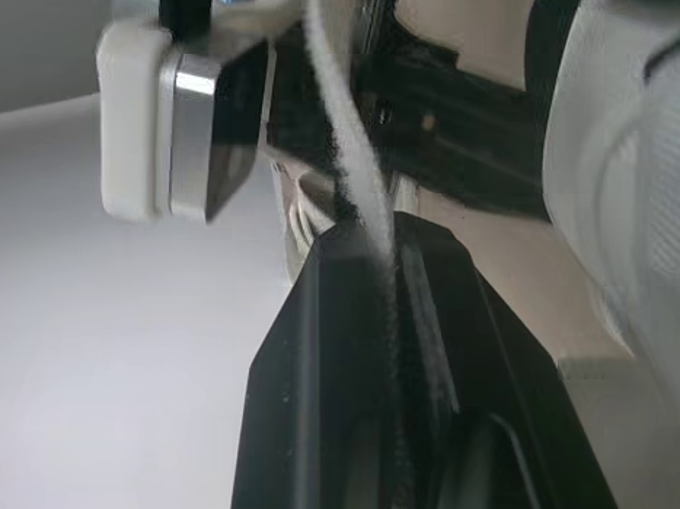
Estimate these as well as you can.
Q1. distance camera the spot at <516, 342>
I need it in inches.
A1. About 2.6 inches.

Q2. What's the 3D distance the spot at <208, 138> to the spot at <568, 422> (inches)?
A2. About 3.7 inches.

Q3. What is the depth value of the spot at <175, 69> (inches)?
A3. About 4.8 inches.

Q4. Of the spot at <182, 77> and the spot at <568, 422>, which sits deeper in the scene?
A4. The spot at <182, 77>.

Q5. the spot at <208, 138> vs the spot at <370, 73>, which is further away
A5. The spot at <370, 73>.

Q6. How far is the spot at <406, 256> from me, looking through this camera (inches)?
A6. About 2.9 inches.

